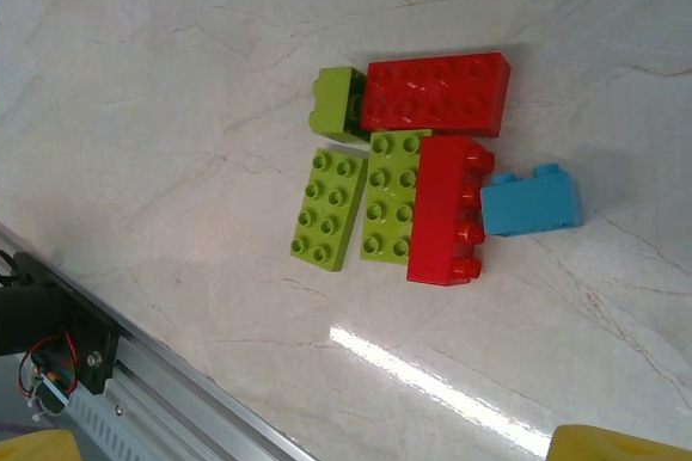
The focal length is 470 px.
1. Is the gripper's horizontal pixel coordinate larger or smaller than the red lego seen at (448, 94)'s, when x is measured from the right edge of the camera image?
larger
2. If you rotated this photo by 180 degrees, would the light blue lego seen at (537, 204) be the lower of the two, compared with the red lego seen at (448, 94)?
no
3. Which of the red lego seen at (448, 94) or the light blue lego seen at (537, 204) would a wiper moving upward from the image's bottom border reach sooner?
the light blue lego
